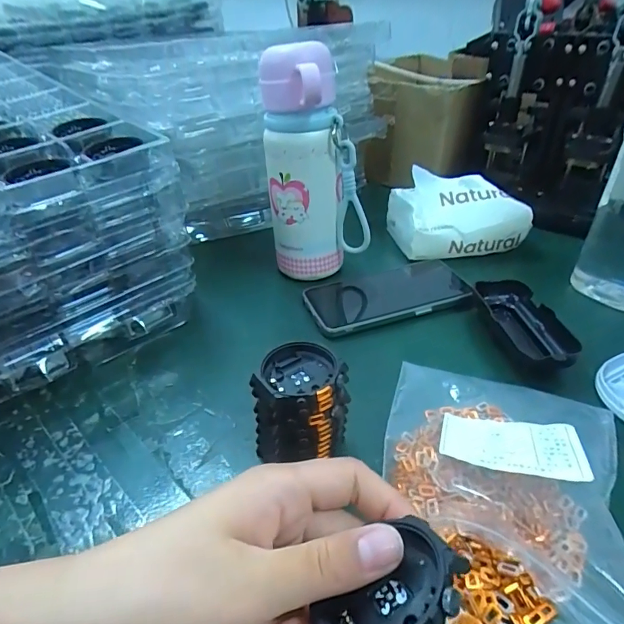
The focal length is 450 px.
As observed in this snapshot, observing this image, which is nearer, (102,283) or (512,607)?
(512,607)

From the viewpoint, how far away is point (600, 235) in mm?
427

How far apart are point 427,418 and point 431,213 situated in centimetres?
26.0

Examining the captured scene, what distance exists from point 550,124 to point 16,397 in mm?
667

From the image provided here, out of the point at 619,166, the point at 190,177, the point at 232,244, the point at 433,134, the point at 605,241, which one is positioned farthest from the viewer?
the point at 433,134

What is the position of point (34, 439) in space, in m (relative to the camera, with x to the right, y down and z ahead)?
(-0.199, 0.091, 0.321)

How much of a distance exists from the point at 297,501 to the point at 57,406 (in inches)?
10.15

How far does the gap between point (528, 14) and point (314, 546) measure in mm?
593

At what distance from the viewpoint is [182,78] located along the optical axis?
45.0cm

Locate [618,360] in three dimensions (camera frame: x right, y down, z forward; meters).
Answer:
(0.248, 0.040, 0.363)

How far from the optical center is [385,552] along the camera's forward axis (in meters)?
0.163

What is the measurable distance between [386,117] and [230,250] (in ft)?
1.021

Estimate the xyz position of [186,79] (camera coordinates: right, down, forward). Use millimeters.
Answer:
(-126, -235, 453)

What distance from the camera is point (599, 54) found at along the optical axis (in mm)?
510

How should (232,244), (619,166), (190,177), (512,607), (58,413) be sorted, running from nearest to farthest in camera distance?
(512,607) < (58,413) < (619,166) < (190,177) < (232,244)

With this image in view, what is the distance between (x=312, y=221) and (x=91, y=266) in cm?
20.6

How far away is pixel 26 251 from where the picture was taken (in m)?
0.309

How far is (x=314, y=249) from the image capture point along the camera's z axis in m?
0.461

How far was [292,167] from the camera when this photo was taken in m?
0.409

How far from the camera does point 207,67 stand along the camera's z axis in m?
0.467

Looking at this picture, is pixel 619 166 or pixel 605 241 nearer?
pixel 619 166

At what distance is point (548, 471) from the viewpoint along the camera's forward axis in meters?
0.247

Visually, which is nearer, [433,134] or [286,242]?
[286,242]
